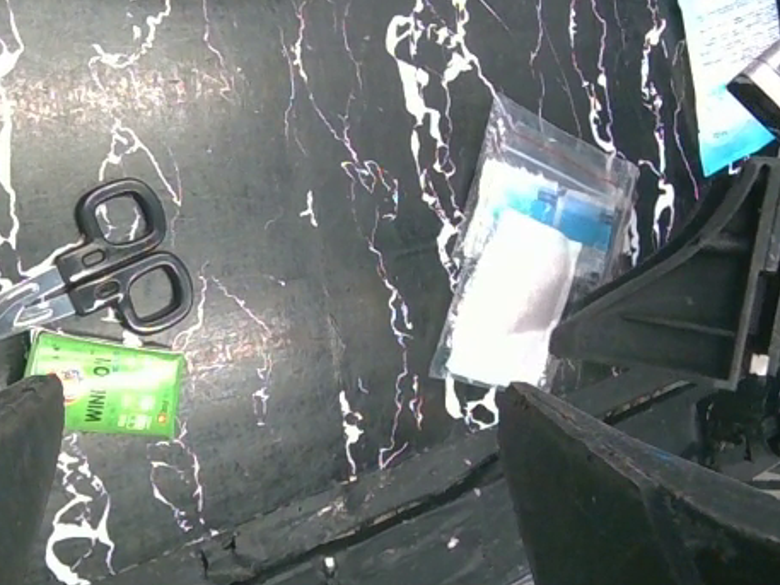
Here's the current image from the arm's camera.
If the gripper must move toward the scissors, should it shift left or right in this view? Answer: Left.
Suppose the small green packet at pixel [123, 381] gets nudged to the right in the picture; would it end up more centred? Answer: Yes.
